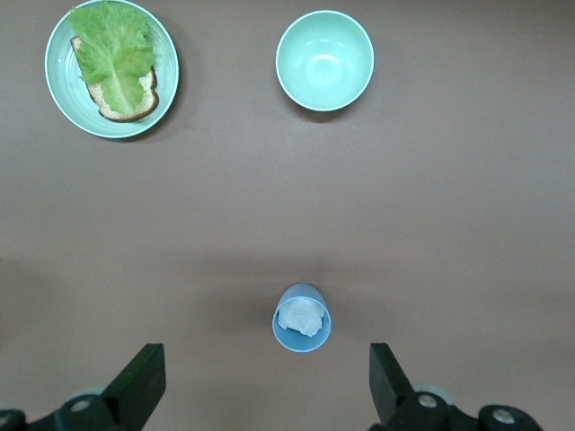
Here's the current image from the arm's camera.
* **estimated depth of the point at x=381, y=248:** 22 inches
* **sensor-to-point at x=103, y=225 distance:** 22 inches
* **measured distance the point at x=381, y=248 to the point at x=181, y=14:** 19 inches
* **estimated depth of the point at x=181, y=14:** 21 inches
